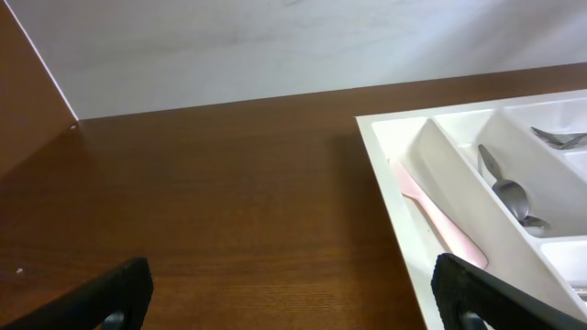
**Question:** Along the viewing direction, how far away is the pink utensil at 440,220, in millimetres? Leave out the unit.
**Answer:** 303

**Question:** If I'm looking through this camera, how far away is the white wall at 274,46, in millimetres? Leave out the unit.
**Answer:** 562

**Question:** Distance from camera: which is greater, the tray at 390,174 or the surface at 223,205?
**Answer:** surface at 223,205

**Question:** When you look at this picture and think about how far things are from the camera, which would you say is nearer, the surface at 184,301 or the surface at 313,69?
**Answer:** surface at 184,301

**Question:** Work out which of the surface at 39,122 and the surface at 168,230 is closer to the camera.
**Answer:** surface at 168,230

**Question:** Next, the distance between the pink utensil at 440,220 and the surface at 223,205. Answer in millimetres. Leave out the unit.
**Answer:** 246

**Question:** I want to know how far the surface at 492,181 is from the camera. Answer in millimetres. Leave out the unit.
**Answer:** 341

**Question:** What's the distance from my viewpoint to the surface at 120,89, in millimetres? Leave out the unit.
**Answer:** 616

